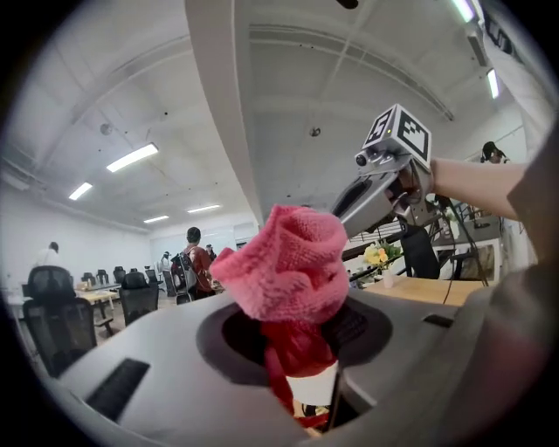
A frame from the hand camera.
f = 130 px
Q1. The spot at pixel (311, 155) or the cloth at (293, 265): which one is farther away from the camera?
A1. the spot at pixel (311, 155)

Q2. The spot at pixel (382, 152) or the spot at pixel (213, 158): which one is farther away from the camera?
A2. the spot at pixel (213, 158)

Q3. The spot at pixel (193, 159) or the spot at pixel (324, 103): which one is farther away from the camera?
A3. the spot at pixel (193, 159)

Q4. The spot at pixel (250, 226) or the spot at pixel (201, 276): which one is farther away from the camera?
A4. the spot at pixel (250, 226)

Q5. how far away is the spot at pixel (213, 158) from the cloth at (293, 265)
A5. roughly 3.76 m

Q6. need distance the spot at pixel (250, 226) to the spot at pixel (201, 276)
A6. roughly 3.97 m

